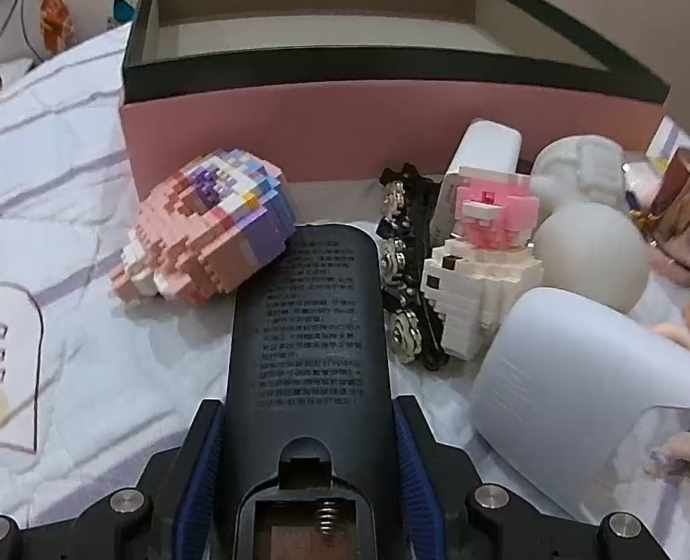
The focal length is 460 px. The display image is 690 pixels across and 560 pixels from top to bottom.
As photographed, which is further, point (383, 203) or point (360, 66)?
point (383, 203)

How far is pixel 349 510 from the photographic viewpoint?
3.52 inches

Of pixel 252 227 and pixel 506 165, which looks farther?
pixel 506 165

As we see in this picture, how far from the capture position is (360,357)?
4.68 inches

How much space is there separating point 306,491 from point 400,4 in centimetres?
39.1

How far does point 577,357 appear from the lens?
0.311 feet

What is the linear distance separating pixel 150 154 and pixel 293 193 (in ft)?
0.189

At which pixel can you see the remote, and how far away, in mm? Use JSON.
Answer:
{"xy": [311, 400], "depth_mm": 110}

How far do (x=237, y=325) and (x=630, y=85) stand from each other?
225 millimetres

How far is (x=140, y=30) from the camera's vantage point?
17.5 centimetres

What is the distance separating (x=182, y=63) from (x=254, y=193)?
0.054 metres

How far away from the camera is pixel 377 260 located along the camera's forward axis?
0.487ft

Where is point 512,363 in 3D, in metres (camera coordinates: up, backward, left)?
(-0.020, -0.106, -0.041)

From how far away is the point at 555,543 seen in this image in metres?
0.068

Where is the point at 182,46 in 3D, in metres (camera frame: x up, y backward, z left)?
(0.158, -0.268, 0.105)

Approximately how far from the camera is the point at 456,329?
0.411 ft

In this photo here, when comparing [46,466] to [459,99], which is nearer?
[46,466]

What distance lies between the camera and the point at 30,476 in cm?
9.4
